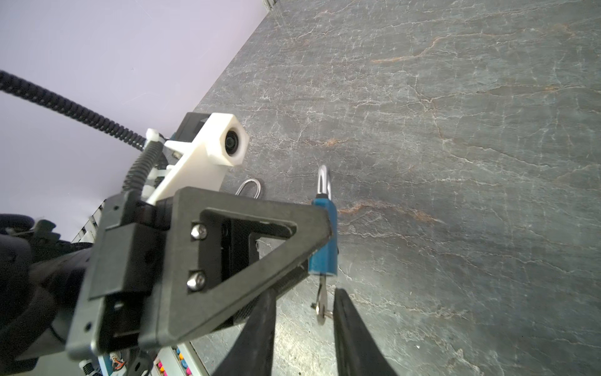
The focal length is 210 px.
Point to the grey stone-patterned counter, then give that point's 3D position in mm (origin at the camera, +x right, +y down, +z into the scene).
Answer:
(455, 163), at (186, -20, 258)

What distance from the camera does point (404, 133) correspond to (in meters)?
0.300

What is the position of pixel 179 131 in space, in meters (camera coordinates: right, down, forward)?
(-0.098, -0.036, 0.166)

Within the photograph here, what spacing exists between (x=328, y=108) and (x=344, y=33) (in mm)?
191

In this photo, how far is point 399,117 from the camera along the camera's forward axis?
31.3 cm

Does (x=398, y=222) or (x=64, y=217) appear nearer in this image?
(x=398, y=222)

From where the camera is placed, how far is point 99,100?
1.496 feet

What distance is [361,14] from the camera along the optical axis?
1.483 ft

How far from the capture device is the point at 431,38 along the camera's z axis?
351mm

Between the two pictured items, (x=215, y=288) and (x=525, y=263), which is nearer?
(x=215, y=288)

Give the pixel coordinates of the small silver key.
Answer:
(321,298)

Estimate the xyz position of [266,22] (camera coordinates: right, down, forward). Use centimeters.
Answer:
(-10.7, -42.6, 60.6)

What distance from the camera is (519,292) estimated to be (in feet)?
0.632

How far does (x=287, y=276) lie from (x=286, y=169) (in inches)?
9.49

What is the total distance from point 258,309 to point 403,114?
1.040 ft

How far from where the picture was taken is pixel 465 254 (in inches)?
8.61

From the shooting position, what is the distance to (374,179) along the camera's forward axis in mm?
288

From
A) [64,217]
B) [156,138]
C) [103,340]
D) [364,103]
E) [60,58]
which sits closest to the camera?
[103,340]

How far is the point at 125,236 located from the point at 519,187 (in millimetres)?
335
